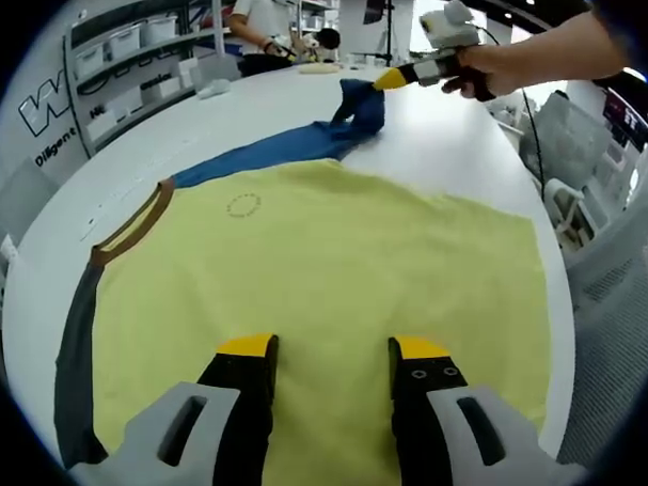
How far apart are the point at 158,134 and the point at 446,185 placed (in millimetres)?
609

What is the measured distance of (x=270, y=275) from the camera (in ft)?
0.488

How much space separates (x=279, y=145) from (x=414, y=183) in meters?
0.176

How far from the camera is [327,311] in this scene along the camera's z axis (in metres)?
0.132

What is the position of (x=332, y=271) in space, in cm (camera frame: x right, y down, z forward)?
(0.6, 1.9, 15.1)

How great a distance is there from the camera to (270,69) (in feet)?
3.589

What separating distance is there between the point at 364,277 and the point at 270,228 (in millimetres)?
83

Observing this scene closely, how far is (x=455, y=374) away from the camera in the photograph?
0.225 ft

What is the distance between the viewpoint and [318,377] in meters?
0.106

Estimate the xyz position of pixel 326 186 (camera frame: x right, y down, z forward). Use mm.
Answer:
(2, -54, 211)

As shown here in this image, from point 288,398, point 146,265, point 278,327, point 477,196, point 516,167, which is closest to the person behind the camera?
point 288,398

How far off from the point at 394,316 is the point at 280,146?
0.796 feet

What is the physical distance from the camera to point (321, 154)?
253 millimetres

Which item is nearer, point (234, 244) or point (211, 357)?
point (211, 357)

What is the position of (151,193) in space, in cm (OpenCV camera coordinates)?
(-22.3, -6.1, 22.4)

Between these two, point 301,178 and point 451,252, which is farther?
point 301,178

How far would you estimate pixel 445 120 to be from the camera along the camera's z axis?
15.49 inches

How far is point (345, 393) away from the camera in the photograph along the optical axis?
3.93 inches

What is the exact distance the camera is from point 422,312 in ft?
0.423

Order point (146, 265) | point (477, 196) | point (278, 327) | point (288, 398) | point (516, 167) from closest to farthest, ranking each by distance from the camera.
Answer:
point (288, 398)
point (278, 327)
point (146, 265)
point (477, 196)
point (516, 167)

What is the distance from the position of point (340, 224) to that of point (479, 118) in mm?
621

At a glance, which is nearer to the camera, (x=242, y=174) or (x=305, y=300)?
(x=305, y=300)

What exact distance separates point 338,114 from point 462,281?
0.277m
